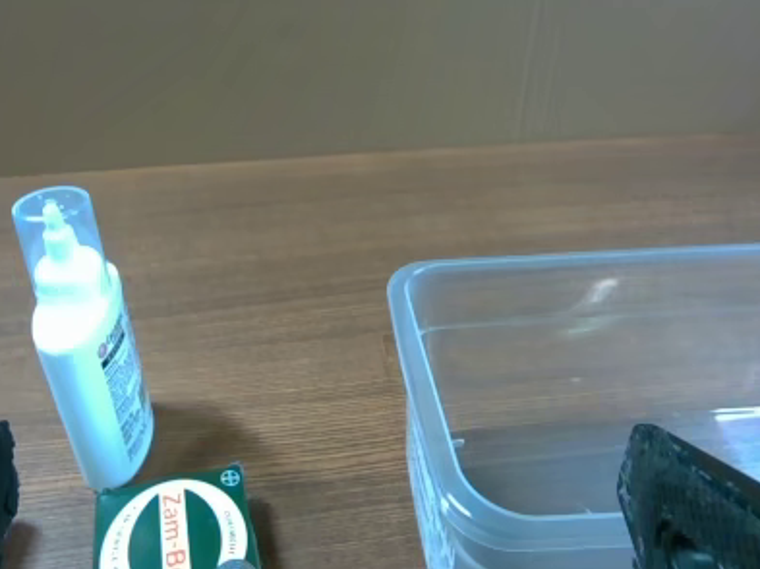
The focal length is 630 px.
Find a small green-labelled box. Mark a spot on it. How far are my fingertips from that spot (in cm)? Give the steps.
Where the fingertips would meet: at (317, 456), depth ≈ 9.5 cm
Small green-labelled box: at (173, 529), depth ≈ 24.2 cm
Ahead = object depth - fingertip depth = 24.2 - 9.5 = 14.7 cm
Right of the fingertips ≈ -5.8 cm
Down from the fingertips ≈ 8.1 cm
Straight-line distance = sqrt(ahead^2 + right^2 + down^2) = sqrt(14.7^2 + (-5.8)^2 + 8.1^2) = 17.8 cm
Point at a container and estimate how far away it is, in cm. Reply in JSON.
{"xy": [757, 347], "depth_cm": 30.4}
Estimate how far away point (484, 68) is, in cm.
59.4
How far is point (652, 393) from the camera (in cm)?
32.0
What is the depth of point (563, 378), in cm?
31.4
